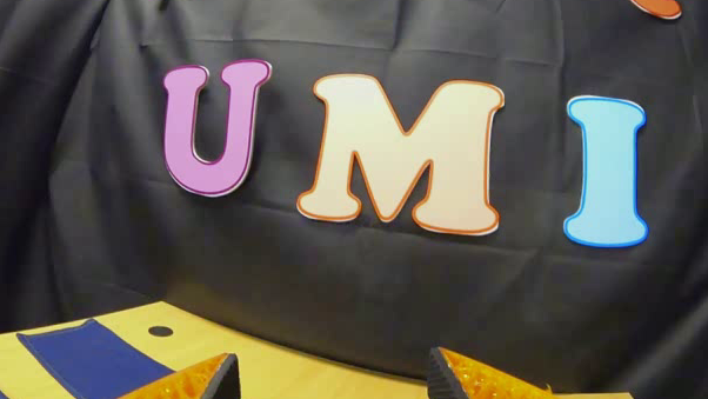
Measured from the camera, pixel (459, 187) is 24 inches away.
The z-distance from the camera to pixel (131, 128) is 30 inches.
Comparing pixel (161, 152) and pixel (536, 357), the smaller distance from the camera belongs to pixel (536, 357).
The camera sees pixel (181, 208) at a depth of 28 inches.
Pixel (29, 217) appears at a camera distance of 29 inches.
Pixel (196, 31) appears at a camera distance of 29 inches.
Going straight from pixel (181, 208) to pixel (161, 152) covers 6 inches.
